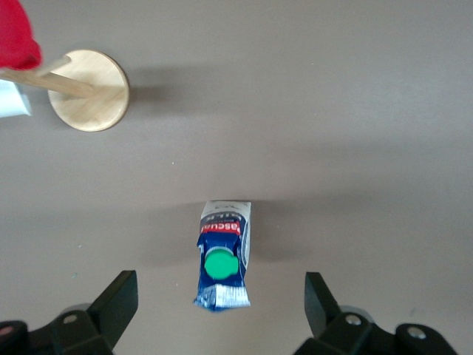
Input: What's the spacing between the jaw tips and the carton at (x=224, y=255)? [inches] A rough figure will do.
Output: roughly 6 in
